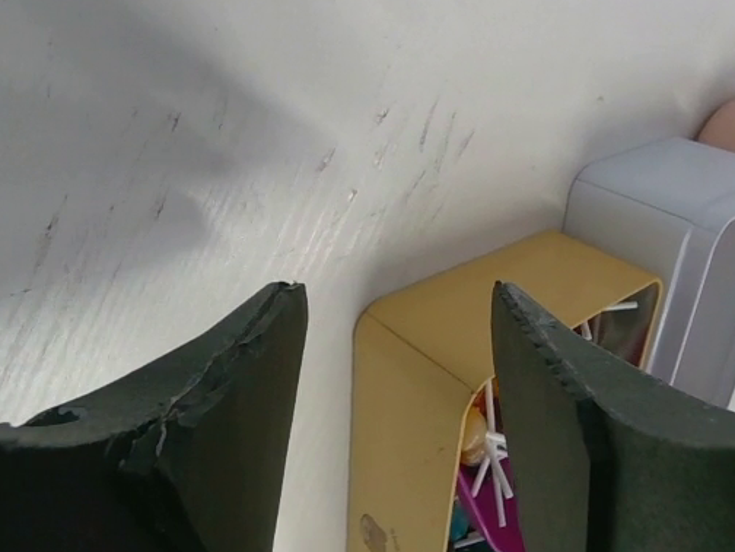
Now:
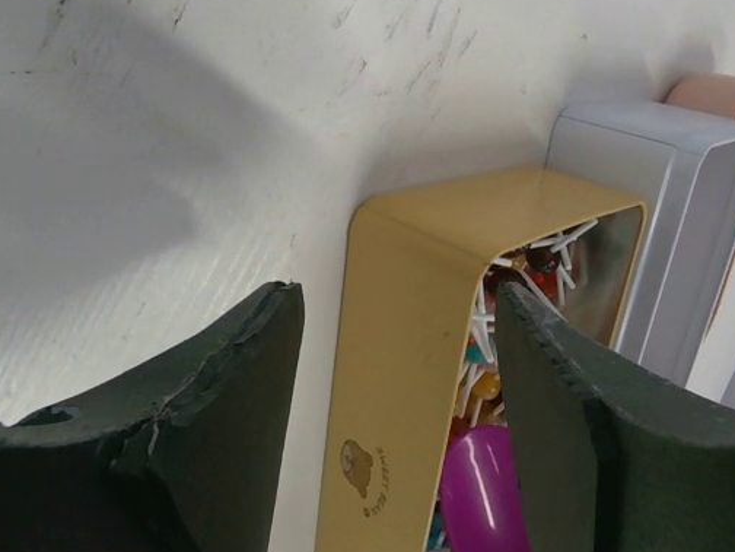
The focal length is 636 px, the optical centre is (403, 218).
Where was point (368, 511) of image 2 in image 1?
out of view
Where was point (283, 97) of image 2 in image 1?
[273, 243]
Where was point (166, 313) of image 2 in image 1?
hidden
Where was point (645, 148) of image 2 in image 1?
[661, 221]
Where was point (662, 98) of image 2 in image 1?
[696, 133]
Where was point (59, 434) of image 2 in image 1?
on the gripper
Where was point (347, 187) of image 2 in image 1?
[348, 301]
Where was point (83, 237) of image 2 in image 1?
hidden
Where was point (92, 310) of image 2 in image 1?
hidden
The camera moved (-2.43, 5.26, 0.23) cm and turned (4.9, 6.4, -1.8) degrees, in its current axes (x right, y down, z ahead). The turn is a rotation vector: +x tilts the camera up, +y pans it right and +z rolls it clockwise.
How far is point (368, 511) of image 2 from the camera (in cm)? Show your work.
In image 1: out of view, so can't triangulate
Depth by eye ≈ 22.2 cm
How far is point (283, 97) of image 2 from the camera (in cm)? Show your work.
In image 1: (273, 243)
Lens distortion: small
Without the rotation = (273, 243) rotated by (-4.9, -6.4, 1.8) degrees = (194, 294)
Shift in y = 294 − 97 = 197 px
Pixels from centre = 294 − 218 = 76 px
Depth = (focal length × move down − pixels from centre × move ahead) ÷ shift = (636 × 5.26 − 76 × 0.23) ÷ 197 = (3345.36 − 17.48) ÷ 197 = 3327.88 ÷ 197 = 16.9 cm
